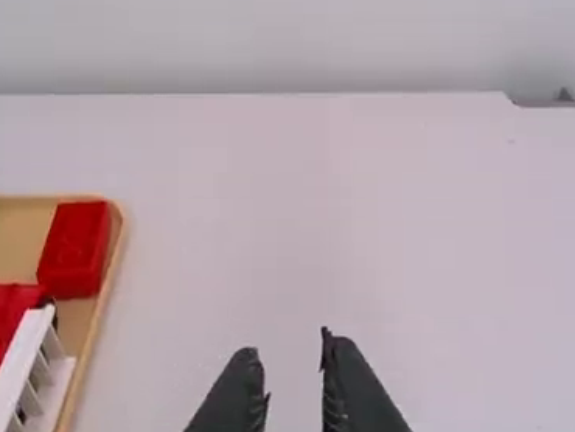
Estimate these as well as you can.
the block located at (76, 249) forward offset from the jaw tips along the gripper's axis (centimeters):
22.3
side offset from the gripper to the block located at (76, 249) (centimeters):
left by 12.5
